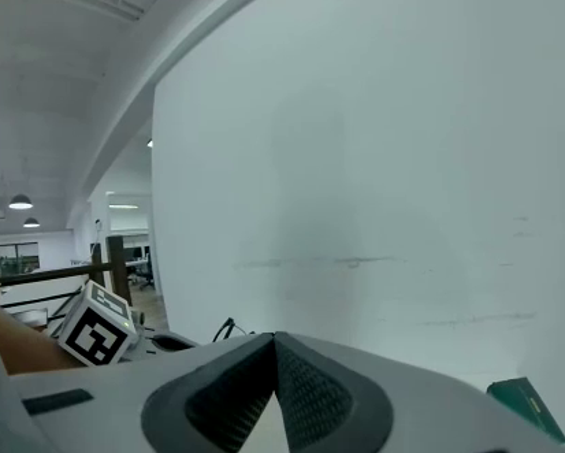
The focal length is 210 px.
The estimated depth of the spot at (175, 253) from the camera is 881mm.
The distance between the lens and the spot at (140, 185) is 4000mm.
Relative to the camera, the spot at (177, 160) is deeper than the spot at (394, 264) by 437mm.
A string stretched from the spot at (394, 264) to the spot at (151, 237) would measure 5077mm.
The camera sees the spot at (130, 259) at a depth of 4532mm.
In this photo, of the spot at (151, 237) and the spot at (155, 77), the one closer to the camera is the spot at (155, 77).
